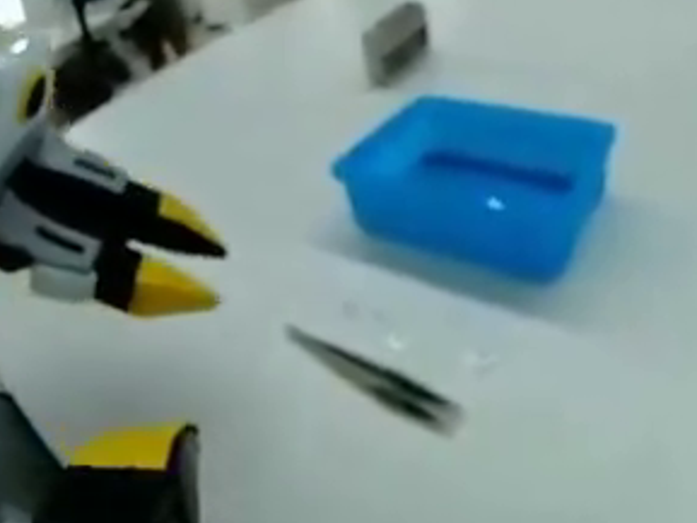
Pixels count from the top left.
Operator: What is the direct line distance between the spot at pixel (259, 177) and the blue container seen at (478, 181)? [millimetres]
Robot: 211 millimetres
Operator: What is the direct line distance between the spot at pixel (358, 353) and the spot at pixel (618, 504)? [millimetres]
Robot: 166 millimetres
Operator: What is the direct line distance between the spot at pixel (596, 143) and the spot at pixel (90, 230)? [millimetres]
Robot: 327 millimetres
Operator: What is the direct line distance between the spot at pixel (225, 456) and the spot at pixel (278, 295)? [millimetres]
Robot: 123 millimetres
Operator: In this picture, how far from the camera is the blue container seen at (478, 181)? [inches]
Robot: 15.1 inches
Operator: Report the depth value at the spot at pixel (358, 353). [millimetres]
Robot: 298 millimetres
